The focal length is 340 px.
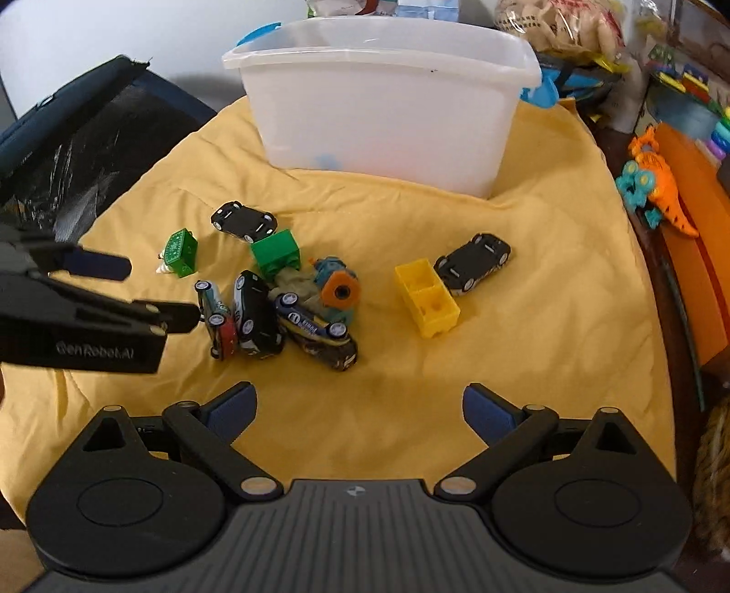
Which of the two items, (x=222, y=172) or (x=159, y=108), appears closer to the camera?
(x=222, y=172)

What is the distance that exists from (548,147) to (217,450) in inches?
15.21

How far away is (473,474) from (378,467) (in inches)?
4.74

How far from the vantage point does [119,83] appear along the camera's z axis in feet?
1.24

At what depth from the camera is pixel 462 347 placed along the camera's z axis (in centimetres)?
19.8

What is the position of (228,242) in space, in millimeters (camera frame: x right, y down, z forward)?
(-110, -56, 255)

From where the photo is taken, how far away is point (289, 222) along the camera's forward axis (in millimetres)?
266

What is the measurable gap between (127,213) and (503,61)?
40.4 centimetres

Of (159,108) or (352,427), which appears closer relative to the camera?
(352,427)

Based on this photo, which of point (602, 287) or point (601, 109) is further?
point (601, 109)

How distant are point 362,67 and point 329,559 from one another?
0.25 meters

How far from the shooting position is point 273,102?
0.24 m

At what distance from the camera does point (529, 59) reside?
0.576ft

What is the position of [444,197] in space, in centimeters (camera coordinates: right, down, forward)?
(6.6, -9.5, 26.5)

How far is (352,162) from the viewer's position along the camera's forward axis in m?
0.27

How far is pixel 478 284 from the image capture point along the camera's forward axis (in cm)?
21.8

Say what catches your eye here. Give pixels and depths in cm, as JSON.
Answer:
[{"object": "yellow block", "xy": [427, 296], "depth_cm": 19.9}]

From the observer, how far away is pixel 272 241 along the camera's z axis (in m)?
0.22
